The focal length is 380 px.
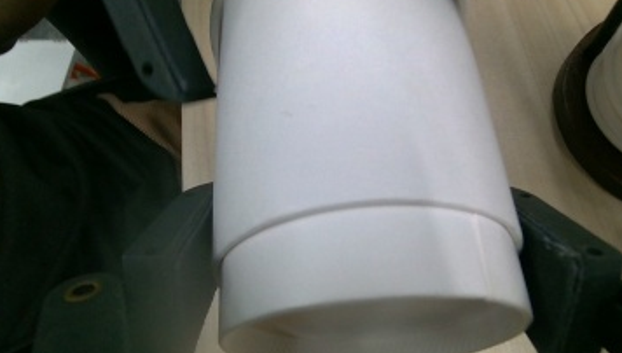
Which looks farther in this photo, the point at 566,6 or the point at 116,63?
the point at 116,63

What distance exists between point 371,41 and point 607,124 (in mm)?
152

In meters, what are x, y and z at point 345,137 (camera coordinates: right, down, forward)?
(0.005, -0.006, 0.060)

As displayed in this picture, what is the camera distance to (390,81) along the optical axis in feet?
0.210

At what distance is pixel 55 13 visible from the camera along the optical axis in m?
0.364

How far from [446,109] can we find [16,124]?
320 millimetres

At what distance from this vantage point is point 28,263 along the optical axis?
21.0 centimetres

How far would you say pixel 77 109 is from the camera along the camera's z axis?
0.995 ft

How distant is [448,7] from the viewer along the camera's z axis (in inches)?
3.19

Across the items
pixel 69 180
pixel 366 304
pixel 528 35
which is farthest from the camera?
pixel 69 180

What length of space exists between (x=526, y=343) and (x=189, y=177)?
17.5 centimetres

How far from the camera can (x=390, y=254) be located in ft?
0.169

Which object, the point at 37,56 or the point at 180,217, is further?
the point at 37,56

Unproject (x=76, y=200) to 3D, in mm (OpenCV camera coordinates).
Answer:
(-146, 15, 237)

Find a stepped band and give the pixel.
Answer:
(367, 263)

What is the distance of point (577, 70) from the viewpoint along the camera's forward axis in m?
0.178

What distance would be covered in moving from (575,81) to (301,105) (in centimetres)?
17.3

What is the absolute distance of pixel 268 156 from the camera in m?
0.062
